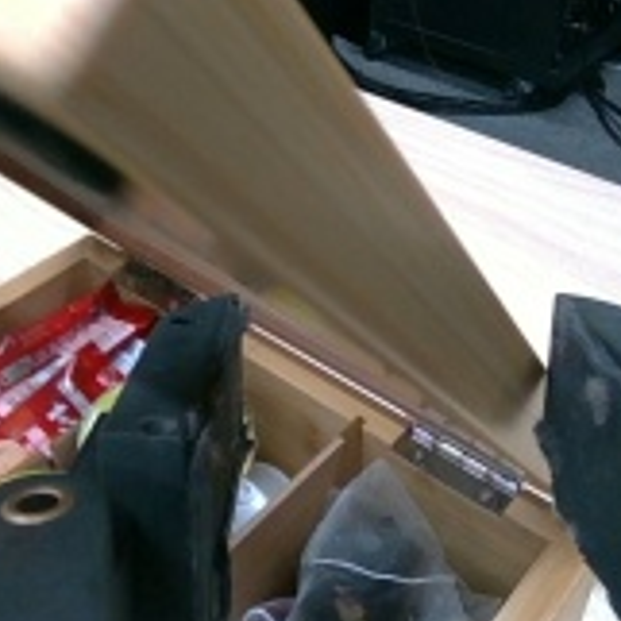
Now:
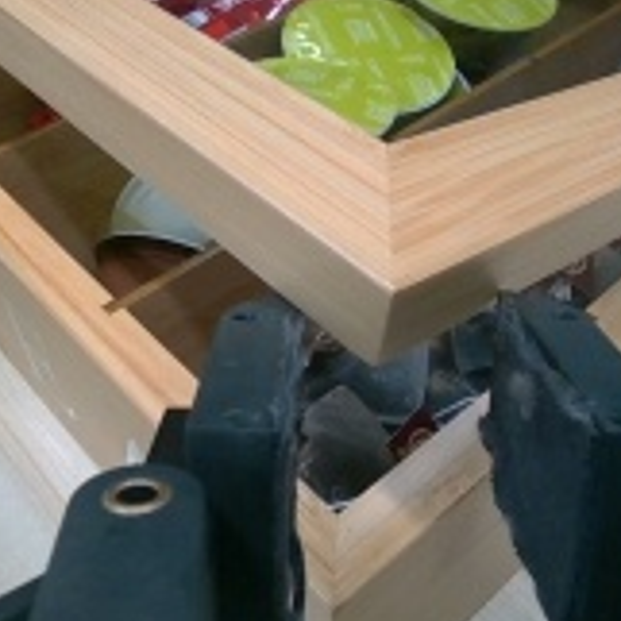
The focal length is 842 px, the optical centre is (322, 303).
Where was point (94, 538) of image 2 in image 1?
on the gripper
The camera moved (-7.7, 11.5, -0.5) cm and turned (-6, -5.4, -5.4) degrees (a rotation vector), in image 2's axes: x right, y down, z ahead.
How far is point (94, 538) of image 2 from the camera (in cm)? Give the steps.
Match in image 1: it moves with the camera, so can't triangulate
Estimated depth: about 6.3 cm
